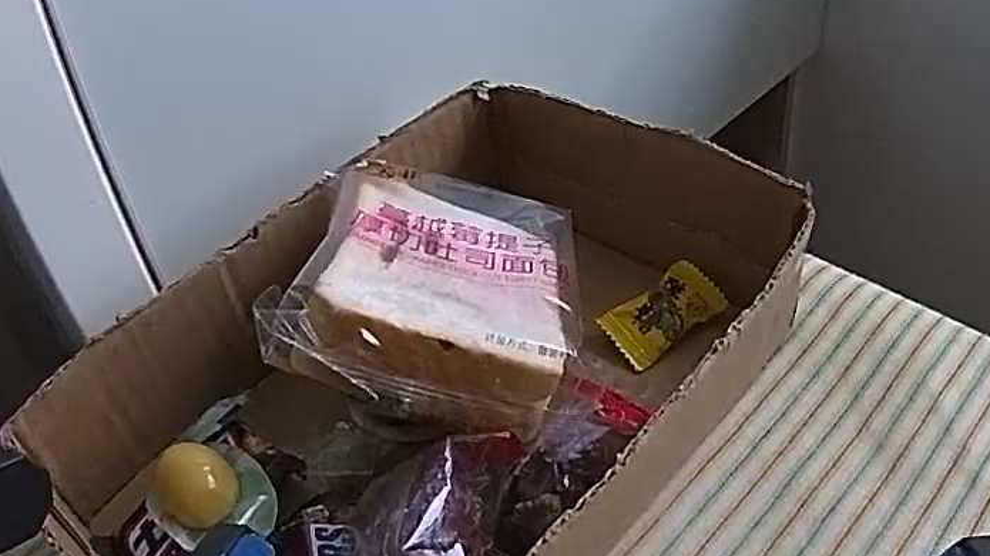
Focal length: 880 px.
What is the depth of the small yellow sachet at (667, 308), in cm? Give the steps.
Actual span ≈ 4.8 cm
Edge pixels: (613, 349), (709, 278)
Apparent span = √((709 − 613)² + (349 − 278)²) = 119 px
Depth = focal length × actual span / apparent span = 880 × 4.8 / 119 = 35.5 cm
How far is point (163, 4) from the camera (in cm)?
28.6
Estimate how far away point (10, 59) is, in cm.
23.8
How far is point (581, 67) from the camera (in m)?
0.515
